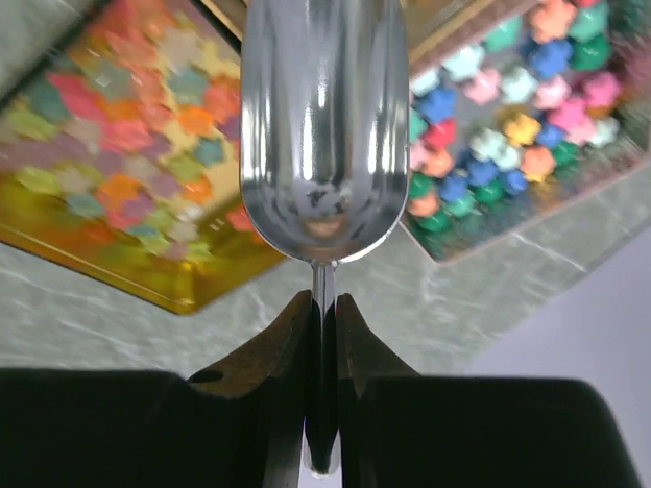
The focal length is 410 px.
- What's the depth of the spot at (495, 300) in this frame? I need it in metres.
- 0.550m
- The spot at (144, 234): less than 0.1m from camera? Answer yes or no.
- no
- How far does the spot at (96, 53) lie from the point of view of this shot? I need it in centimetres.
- 20.1cm
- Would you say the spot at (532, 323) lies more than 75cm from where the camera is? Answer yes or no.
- no
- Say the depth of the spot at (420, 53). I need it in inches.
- 7.8in
